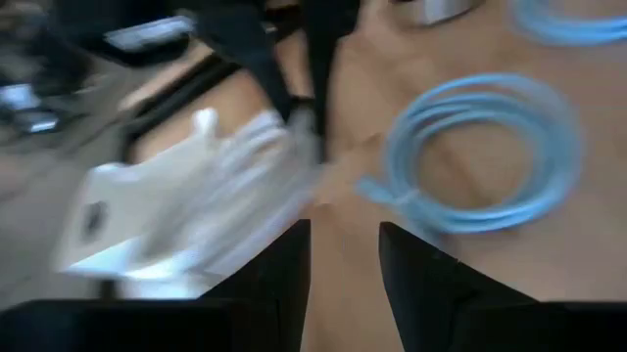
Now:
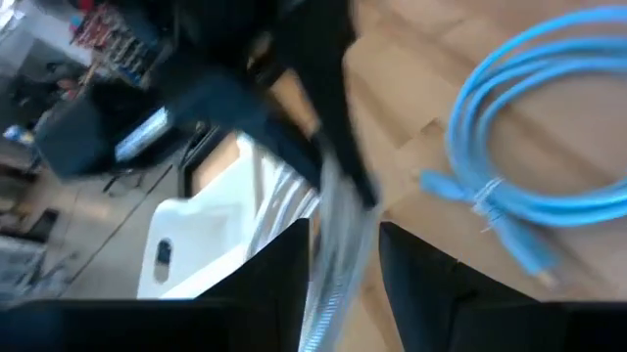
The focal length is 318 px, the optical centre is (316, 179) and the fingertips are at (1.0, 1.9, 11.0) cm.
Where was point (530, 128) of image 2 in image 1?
[448, 154]
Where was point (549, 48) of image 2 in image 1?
[473, 96]
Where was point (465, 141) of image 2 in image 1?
[398, 155]
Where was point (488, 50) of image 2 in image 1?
[429, 86]
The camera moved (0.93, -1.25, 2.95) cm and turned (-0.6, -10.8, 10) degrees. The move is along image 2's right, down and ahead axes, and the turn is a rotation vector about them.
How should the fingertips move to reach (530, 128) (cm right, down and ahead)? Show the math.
Same point in image 1: (448, 154)
Lens distortion: small
Without the rotation = (448, 154) rotated by (0.6, 10.8, -10) degrees = (517, 117)
Parallax in x = 517 - 530 = -13 px
Pixels from centre = 517 - 316 = 201 px
Depth = (focal length × move right - pixels from centre × move ahead) / parallax = (318 × 0.93 - 201 × 2.95) / (-13) = (295.74 - 592.95) / (-13) = -297.21 / (-13) = 22.9 cm
Right of the camera ≈ 15.7 cm
Down from the camera ≈ -3.7 cm
From the fingertips = (right, down, depth) - fingertips = (15.7, -3.7, 22.9) - (1.0, 1.9, 11.0) = (14.7, -5.6, 11.9) cm
Would the fingertips close on that exact spot? no
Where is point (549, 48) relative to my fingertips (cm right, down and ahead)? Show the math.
Same point in image 1: (473, 96)
Lens distortion: small, but the point shifts too little to triangulate reliably
Depth by eye ≈ 22.5 cm
Right of the camera ≈ 16.7 cm
Down from the camera ≈ -9.4 cm
From the fingertips = (right, down, depth) - fingertips = (16.7, -9.4, 22.5) - (1.0, 1.9, 11.0) = (15.7, -11.3, 11.5) cm
Would the fingertips close on that exact spot? no
